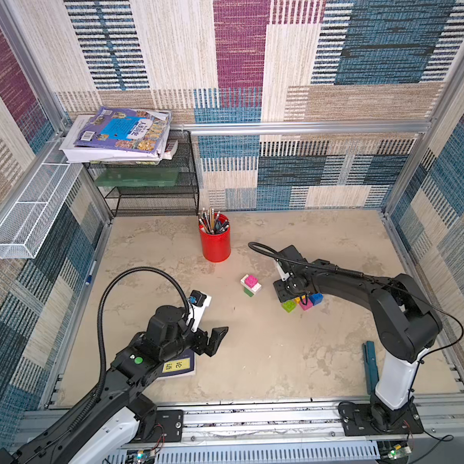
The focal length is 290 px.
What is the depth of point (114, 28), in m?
0.74
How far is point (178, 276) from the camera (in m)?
1.04
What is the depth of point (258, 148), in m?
1.05
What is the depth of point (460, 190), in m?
0.87
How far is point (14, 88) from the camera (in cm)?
76.5
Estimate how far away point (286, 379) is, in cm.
82.5
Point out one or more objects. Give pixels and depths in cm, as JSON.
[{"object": "dark blue notebook", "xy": [183, 364], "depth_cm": 83.1}, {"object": "white wire basket", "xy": [23, 231], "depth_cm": 72.0}, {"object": "pencils in cup", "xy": [209, 221], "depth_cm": 102.2}, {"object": "stack of books", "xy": [112, 135], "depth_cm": 81.3}, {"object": "green tray on shelf", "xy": [107, 176], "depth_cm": 102.6}, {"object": "black wire shelf", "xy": [170, 162], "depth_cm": 85.7}]
